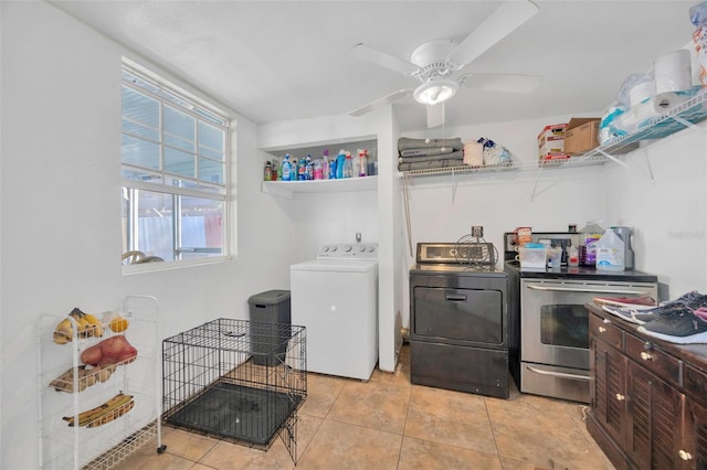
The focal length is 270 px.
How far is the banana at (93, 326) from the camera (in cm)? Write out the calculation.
Edges: (90, 313), (97, 337)
Actual size ≈ 12.2 cm
Apparent size = √((97 - 90)² + (337 - 313)²) = 25 px
Depth = focal length × actual size / apparent size = 270 × 12.2 / 25 = 131.8 cm
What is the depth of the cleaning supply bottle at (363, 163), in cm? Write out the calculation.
Edges: (363, 149), (363, 176)
Actual size ≈ 26.9 cm
Apparent size = 176 - 149 = 27 px
Depth = focal length × actual size / apparent size = 270 × 26.9 / 27 = 269.0 cm
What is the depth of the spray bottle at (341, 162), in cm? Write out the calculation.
Edges: (341, 149), (340, 178)
Actual size ≈ 29.3 cm
Apparent size = √((341 - 340)² + (178 - 149)²) = 29 px
Depth = focal length × actual size / apparent size = 270 × 29.3 / 29 = 272.8 cm
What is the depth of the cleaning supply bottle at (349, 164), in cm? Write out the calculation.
Edges: (349, 151), (348, 177)
Actual size ≈ 26.3 cm
Apparent size = √((349 - 348)² + (177 - 151)²) = 26 px
Depth = focal length × actual size / apparent size = 270 × 26.3 / 26 = 273.1 cm
